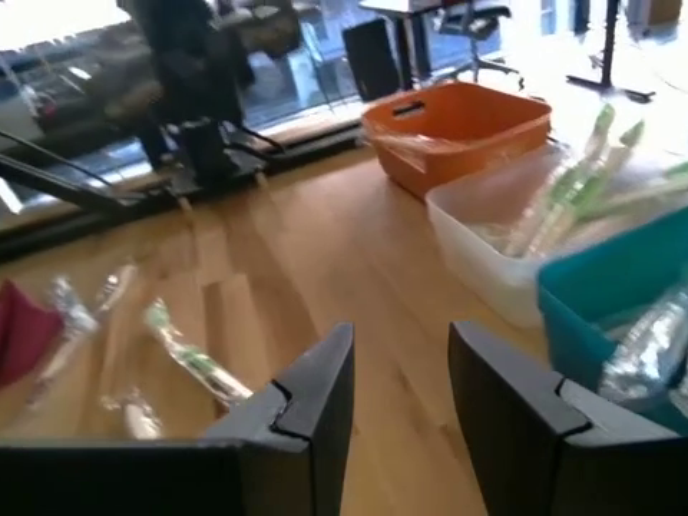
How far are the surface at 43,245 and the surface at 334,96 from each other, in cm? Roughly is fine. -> 321
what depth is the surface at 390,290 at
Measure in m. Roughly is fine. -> 0.39
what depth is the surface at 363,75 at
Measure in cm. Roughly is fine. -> 316
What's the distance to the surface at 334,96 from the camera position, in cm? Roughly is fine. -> 357
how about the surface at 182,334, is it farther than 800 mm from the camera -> No
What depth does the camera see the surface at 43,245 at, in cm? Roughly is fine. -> 62
